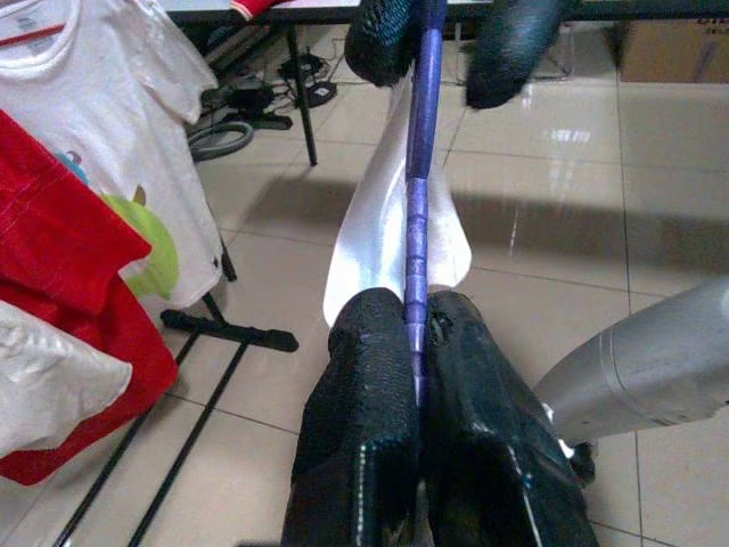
| the spot at (168, 495) observed depth | 0.913 metres |
| nearer item, the spot at (605, 523) vs the spot at (410, 286) | The spot at (410, 286) |
| viewer distance to the spot at (27, 197) | 0.537 metres |
| depth reading for the spot at (385, 267) | 0.118 metres |
| the spot at (152, 497) z-depth | 0.915 metres |
| the spot at (613, 373) depth value | 0.417 metres |
| estimated 3D distance, the spot at (168, 495) to the spot at (385, 267) | 0.994 metres |
